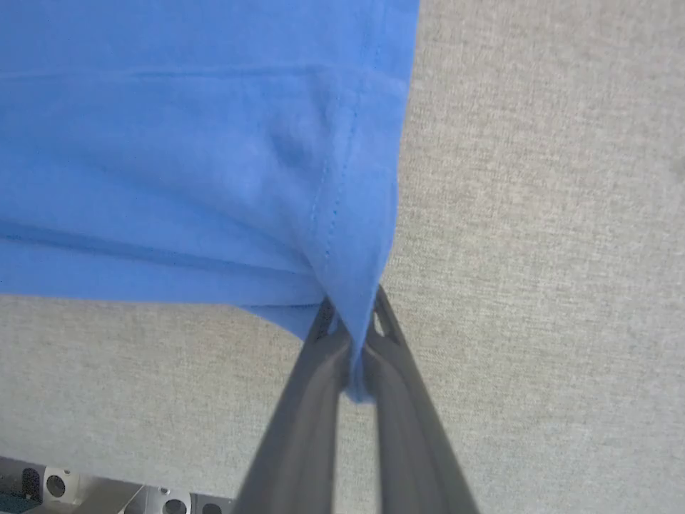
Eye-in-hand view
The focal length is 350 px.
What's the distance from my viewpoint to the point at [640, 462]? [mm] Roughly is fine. 153 mm
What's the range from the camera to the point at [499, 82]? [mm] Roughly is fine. 131 mm
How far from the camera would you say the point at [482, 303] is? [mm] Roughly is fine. 142 mm
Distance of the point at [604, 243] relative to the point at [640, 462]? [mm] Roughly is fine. 104 mm
